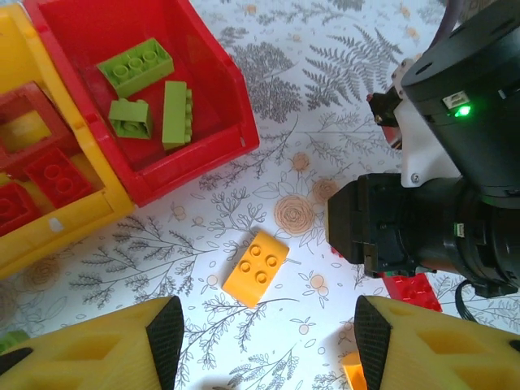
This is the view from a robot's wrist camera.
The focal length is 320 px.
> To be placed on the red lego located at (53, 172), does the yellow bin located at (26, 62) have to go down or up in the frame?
down
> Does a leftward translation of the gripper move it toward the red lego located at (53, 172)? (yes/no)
yes
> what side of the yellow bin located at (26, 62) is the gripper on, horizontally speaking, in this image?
right
